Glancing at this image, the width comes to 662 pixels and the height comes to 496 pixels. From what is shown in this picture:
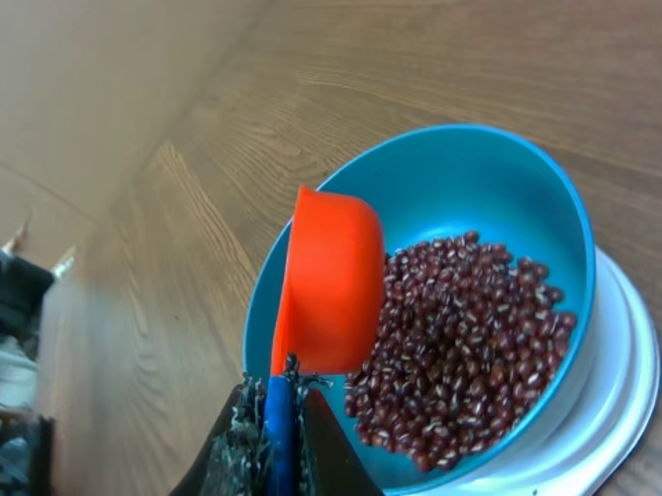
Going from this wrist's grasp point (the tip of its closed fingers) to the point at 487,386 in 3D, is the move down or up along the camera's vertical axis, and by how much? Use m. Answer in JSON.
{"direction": "down", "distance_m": 0.025}

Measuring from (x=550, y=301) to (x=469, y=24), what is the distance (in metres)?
0.32

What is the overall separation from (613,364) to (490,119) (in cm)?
21.8

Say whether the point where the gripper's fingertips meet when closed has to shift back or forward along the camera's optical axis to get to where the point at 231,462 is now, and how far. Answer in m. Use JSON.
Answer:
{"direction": "back", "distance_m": 0.034}

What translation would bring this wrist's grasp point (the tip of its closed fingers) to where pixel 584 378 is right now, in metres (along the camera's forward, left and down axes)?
(0.075, -0.099, 0.013)

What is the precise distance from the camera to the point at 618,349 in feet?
0.62

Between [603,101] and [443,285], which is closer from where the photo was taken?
[443,285]

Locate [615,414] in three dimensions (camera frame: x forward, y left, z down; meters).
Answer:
(0.188, -0.113, 0.066)

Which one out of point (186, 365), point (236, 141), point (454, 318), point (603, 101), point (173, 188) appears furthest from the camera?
point (173, 188)

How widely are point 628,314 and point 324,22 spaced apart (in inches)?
23.14

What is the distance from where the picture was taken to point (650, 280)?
0.760 ft

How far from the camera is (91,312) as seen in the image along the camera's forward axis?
67.9cm

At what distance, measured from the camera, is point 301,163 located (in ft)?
1.61

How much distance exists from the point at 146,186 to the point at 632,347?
0.78 meters

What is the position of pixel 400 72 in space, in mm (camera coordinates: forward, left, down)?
(458, -69, -178)

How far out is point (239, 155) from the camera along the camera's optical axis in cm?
60.7

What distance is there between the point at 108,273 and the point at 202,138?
27.4 centimetres

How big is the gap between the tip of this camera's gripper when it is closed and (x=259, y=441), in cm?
2.7

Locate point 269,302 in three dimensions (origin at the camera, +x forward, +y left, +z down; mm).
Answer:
(252, 35, 31)

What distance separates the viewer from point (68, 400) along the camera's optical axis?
57.7cm

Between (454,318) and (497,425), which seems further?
(454,318)

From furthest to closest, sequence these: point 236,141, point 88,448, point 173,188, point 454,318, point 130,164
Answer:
point 130,164
point 173,188
point 236,141
point 88,448
point 454,318

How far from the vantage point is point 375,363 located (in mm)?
235

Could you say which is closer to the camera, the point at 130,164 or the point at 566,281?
the point at 566,281

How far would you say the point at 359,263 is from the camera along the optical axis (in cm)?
11.4

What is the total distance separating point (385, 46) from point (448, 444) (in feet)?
1.44

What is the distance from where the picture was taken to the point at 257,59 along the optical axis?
0.75 m
